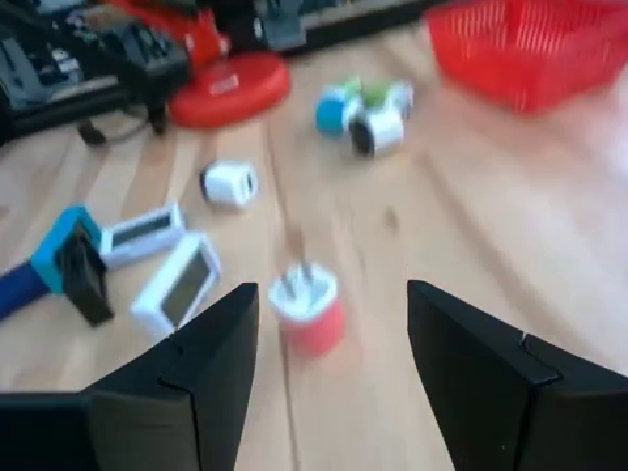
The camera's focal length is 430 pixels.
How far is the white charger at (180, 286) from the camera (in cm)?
25.6
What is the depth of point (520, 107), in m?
0.343
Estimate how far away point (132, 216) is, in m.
0.365
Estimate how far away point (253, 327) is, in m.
0.096
